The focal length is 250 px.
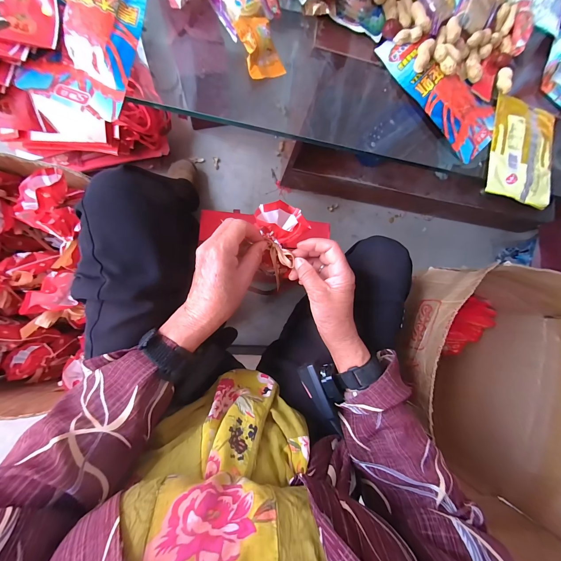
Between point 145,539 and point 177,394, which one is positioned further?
point 177,394

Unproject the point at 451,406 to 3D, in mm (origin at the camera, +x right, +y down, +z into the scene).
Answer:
(468, 345, 687)

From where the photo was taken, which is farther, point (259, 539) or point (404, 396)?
point (404, 396)

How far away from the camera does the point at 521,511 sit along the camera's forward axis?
0.498m

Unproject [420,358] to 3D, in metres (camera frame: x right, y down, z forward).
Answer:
(0.243, 0.135, 0.436)

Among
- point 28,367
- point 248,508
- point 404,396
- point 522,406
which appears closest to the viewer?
point 248,508

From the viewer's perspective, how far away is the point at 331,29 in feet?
1.106

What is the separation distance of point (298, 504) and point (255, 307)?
56.0cm

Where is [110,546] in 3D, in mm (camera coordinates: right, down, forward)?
(-110, 173, 163)

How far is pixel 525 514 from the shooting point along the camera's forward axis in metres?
0.490

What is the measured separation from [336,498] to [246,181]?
76.8 centimetres

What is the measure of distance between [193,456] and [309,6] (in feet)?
1.792

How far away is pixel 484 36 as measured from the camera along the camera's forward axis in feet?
1.089

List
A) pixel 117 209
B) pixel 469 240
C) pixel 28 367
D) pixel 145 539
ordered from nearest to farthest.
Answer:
pixel 145 539
pixel 117 209
pixel 28 367
pixel 469 240

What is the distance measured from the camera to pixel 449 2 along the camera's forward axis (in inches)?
13.31

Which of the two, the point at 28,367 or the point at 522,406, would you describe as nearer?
the point at 28,367

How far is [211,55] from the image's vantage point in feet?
2.100

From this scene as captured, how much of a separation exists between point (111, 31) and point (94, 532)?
1.490 ft

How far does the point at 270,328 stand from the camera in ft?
2.444

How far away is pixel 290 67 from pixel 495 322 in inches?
37.98

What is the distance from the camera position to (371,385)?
29.7 centimetres

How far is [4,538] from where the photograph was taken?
172 mm

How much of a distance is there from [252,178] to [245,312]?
41.7cm
